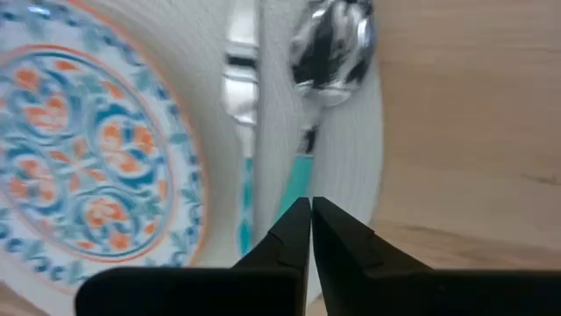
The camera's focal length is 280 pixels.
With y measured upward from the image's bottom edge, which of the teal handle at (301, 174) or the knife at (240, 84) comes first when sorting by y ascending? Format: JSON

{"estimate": "the teal handle"}

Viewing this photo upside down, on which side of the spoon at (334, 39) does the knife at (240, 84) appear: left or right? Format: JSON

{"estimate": "right"}

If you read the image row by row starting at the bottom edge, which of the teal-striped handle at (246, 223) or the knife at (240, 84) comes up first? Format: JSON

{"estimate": "the teal-striped handle"}

